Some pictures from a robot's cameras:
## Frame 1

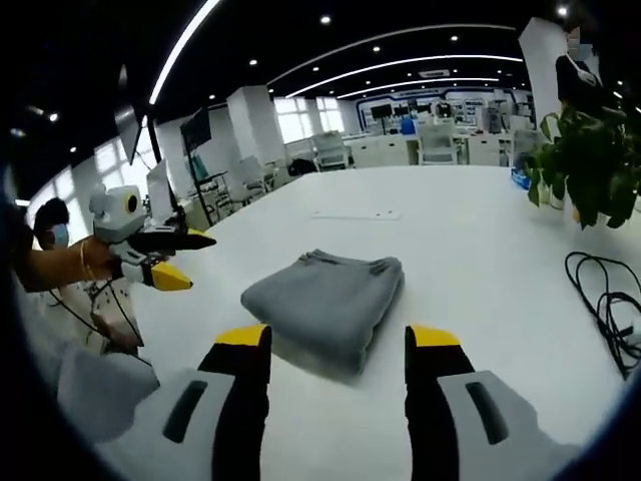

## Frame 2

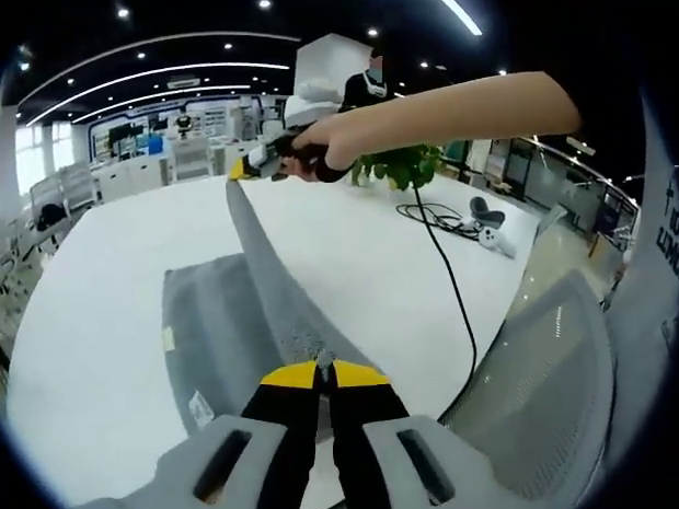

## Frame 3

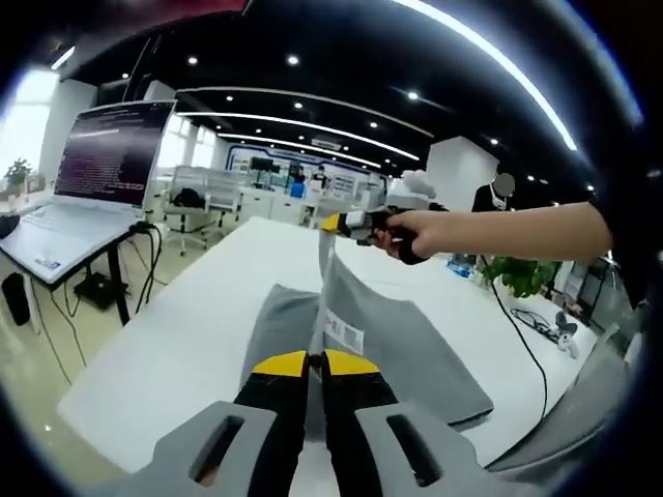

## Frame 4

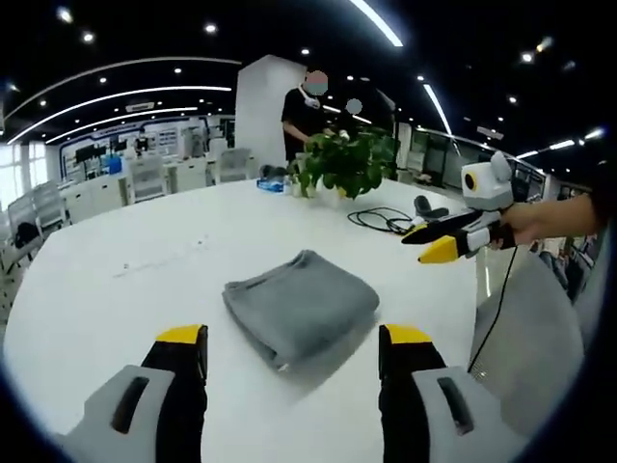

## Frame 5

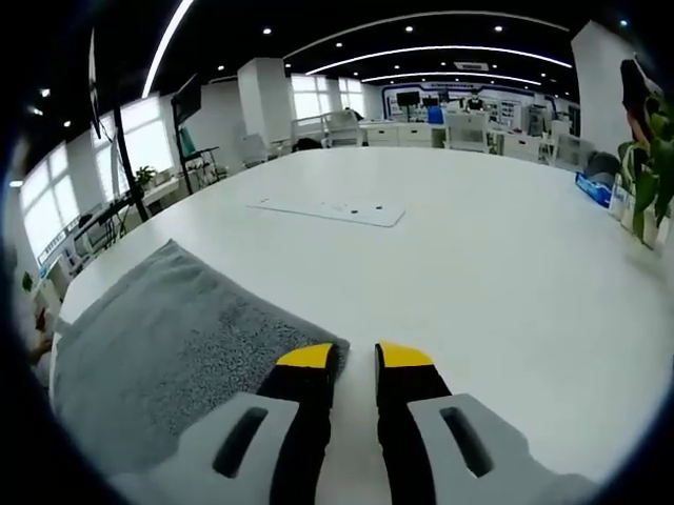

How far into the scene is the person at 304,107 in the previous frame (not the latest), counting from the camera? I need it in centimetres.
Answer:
145
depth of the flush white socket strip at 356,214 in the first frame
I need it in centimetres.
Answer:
59
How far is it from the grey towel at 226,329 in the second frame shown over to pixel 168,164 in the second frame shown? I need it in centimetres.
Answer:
274
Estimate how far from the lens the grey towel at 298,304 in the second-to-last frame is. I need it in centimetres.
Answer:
27
